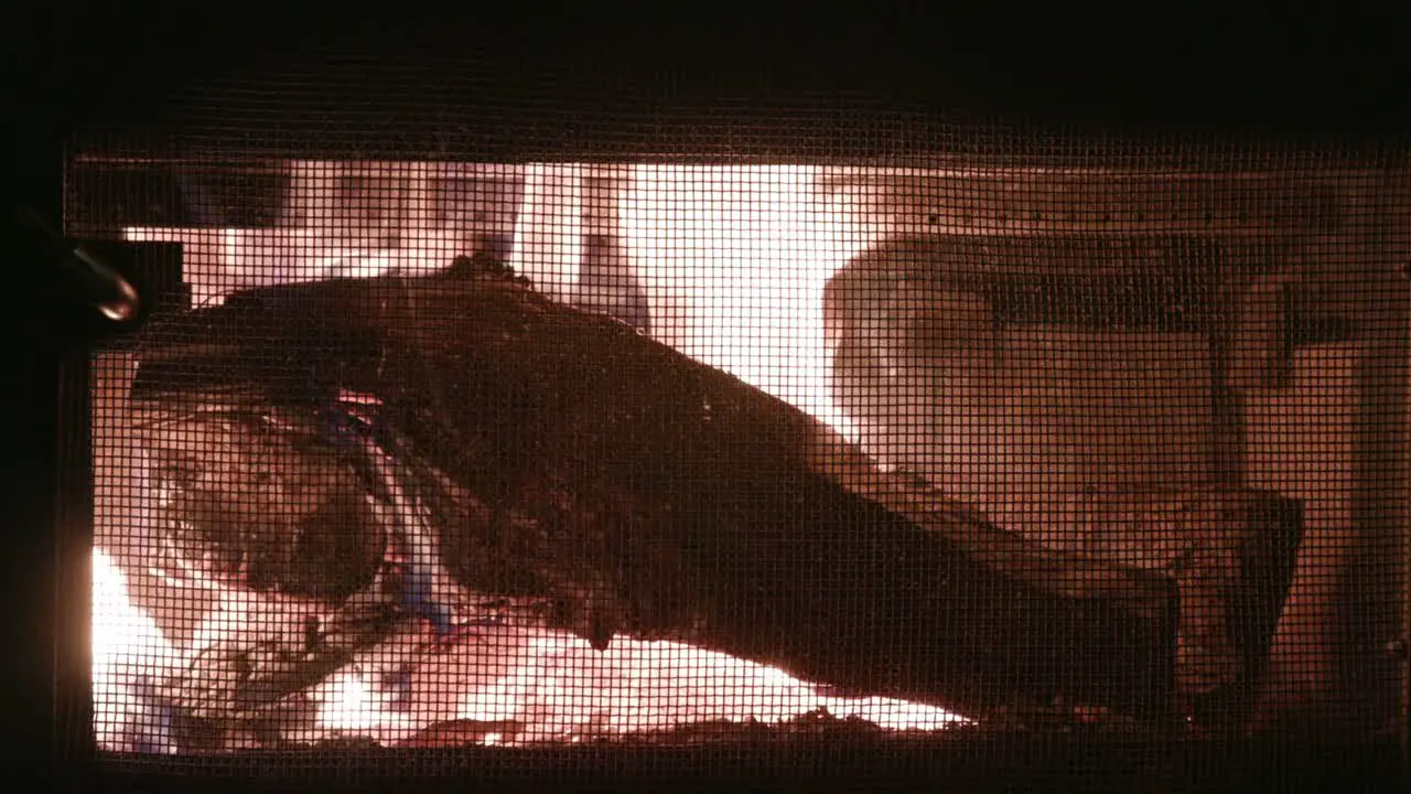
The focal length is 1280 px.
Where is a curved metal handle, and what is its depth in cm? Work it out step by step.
Pixel: (89, 272)
Edge pixels: (19, 207), (136, 315)
Apparent span = √((136 - 19)² + (315 - 207)²) = 159 px
Real span ≈ 5.4 cm
Distance from the camera = focal length × real span / apparent span = 1280 × 5.4 / 159 = 43.5 cm
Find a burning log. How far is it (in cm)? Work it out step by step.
Pixel: (678, 501)
Edge pixels: (184, 317), (1172, 684)
Apparent span = √((1172 - 184)² + (684 - 317)²) = 1054 px
Real span ≈ 38.3 cm
Distance from the camera = focal length × real span / apparent span = 1280 × 38.3 / 1054 = 46.5 cm
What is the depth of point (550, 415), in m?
0.462
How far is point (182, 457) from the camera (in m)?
0.468
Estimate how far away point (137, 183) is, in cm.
45.6
